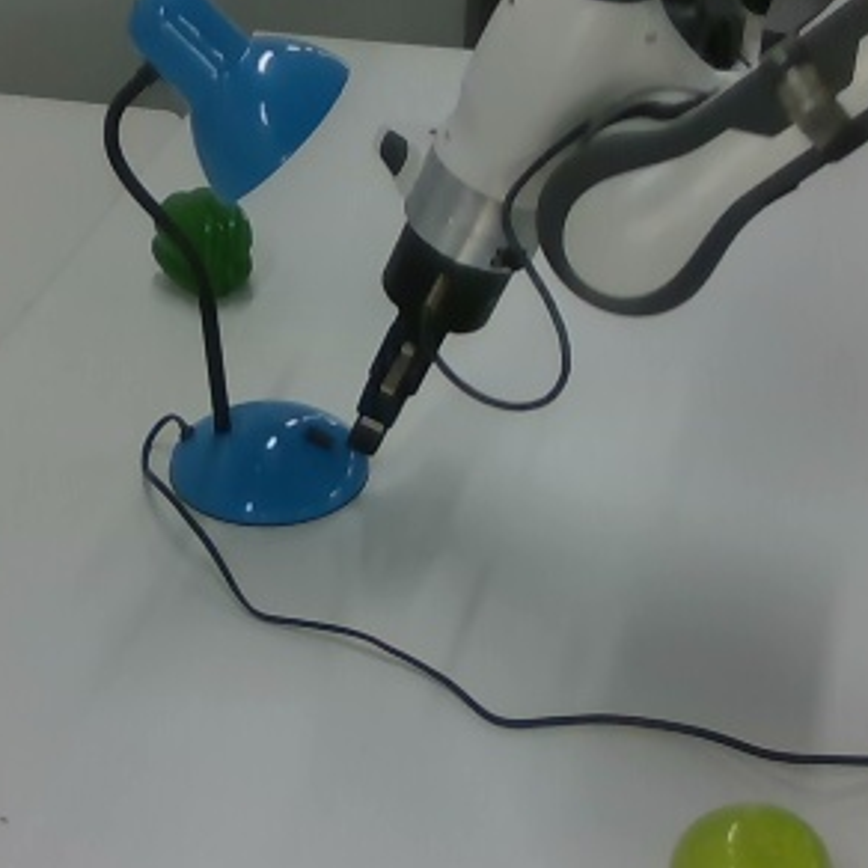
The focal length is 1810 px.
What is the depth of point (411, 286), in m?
1.114
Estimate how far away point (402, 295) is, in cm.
112.0
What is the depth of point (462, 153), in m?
1.053
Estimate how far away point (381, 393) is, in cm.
113.1
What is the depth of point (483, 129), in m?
1.038
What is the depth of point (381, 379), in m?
1.133
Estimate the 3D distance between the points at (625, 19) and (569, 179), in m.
0.104
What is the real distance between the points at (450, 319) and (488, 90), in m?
0.151
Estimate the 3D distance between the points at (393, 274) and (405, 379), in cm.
7.2
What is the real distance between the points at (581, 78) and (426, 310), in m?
0.178
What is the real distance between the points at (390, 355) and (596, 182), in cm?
22.7
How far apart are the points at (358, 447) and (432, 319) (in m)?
0.132
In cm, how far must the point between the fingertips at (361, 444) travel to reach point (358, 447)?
1.4
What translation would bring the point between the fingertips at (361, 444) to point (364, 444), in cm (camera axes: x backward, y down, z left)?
1.6, 0.1, -0.1
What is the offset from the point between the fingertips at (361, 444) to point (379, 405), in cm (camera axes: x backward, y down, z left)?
8.1, -2.1, -0.6
